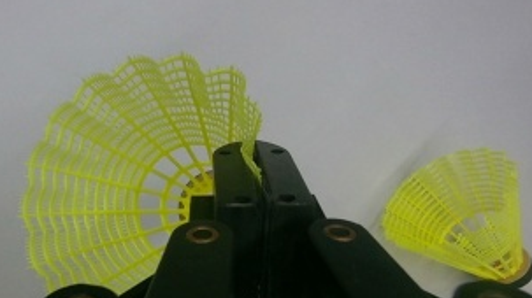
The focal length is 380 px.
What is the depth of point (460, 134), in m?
0.234
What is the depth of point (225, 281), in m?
0.065
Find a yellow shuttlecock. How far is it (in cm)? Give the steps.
Location: (452, 214)
Endpoints: (443, 156), (461, 268)
Span in the image = sqrt((461 - 443)^2 + (268 - 156)^2) = 113 px
Actual span ≈ 6.0 cm
Distance from the camera = focal length * actual span / span in the image = 380 * 6.0 / 113 = 20.2 cm
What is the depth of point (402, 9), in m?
0.251
